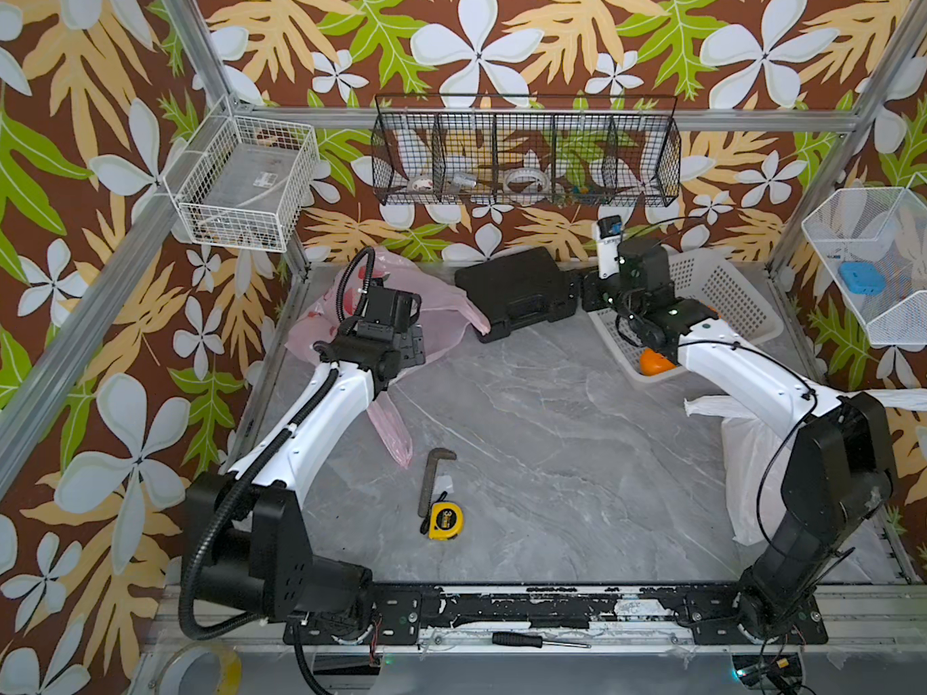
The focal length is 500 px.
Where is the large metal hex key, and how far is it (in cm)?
(434, 455), 91.4 cm
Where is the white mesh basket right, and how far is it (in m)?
(910, 273), 0.834 m
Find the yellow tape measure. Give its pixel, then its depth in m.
(446, 522), 0.823 m
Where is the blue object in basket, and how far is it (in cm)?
(861, 278), 84.2 cm
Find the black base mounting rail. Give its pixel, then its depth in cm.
(713, 612), 75.8 cm
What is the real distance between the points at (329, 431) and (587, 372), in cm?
62.3
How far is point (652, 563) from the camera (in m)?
0.813
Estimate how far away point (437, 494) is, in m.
0.878
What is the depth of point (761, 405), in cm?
53.3
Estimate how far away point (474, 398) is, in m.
1.004
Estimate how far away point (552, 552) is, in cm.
82.2
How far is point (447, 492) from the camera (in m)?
0.880
